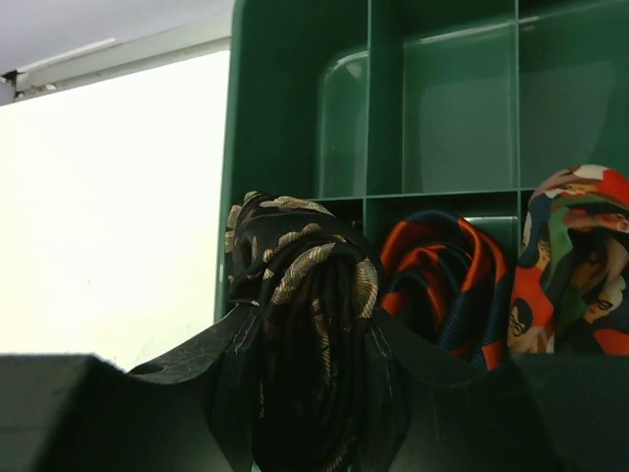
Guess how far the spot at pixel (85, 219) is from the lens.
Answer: 0.352 m
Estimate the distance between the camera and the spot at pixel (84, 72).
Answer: 0.373 m
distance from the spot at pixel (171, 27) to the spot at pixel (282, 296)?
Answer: 0.306 m
